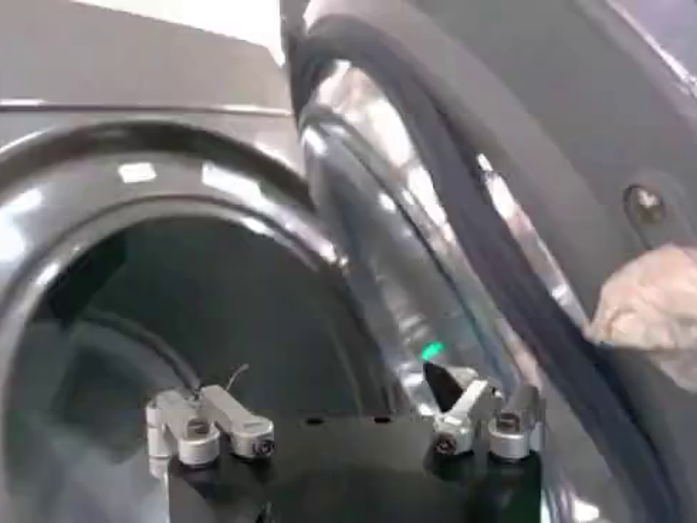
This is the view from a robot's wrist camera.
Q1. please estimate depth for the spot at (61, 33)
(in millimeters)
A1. 450

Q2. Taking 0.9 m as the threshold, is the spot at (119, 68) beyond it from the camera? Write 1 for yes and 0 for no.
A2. 0

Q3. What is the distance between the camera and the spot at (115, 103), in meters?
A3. 0.460

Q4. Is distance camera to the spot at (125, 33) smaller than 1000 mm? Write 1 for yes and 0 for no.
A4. 1

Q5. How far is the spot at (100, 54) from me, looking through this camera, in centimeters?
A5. 47.6

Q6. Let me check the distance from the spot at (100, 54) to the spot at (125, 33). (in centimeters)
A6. 6.4

